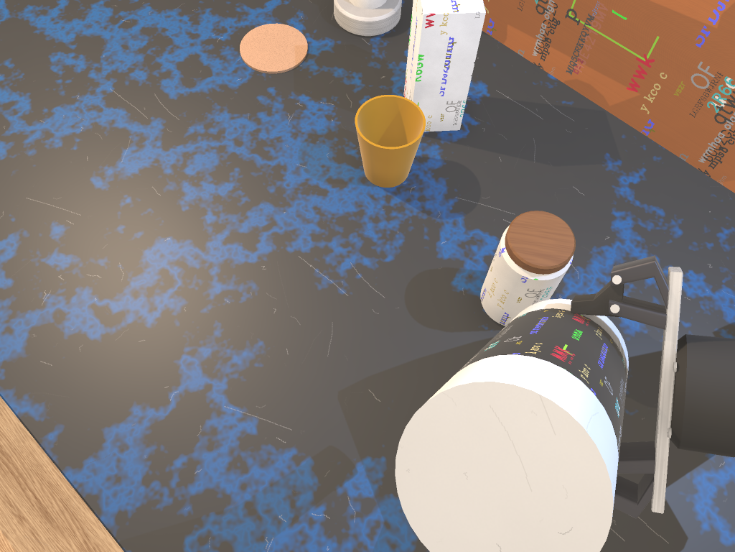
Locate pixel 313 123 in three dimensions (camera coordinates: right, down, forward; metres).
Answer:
(-0.077, -0.216, 0.913)

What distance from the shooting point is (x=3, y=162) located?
0.867 metres

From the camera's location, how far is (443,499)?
0.233 metres

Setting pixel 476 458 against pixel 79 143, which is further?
pixel 79 143

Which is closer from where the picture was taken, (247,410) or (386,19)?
(247,410)

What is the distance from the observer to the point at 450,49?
781 mm

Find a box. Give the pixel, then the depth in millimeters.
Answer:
(443, 58), 793 millimeters

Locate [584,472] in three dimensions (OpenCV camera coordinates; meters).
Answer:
(0.071, 0.065, 0.212)

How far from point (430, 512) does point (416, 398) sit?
1.617ft

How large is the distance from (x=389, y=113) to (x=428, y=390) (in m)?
0.358

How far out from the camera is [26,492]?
4.766 ft

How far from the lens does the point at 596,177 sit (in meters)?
0.879

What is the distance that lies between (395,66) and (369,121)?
0.603 ft

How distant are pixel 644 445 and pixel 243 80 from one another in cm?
78.2

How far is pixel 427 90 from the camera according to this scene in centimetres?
84.0

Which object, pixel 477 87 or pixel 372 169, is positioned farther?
pixel 477 87

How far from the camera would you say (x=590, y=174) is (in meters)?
0.882

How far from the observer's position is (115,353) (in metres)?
0.742

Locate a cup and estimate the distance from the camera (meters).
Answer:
(390, 131), 0.858 meters
